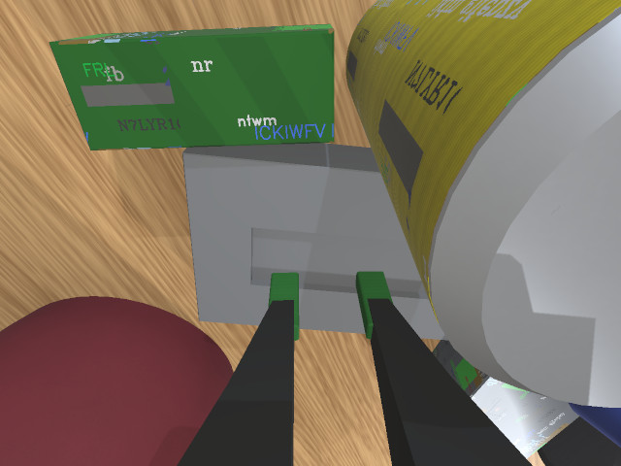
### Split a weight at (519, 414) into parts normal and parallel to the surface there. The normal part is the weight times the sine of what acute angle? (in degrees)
About 90°.

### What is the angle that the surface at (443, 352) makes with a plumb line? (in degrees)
About 0°.

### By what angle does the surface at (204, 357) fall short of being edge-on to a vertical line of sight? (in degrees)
About 14°.

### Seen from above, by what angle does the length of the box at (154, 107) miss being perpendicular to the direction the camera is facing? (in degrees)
About 2°.

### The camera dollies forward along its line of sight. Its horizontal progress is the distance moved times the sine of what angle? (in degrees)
About 33°.

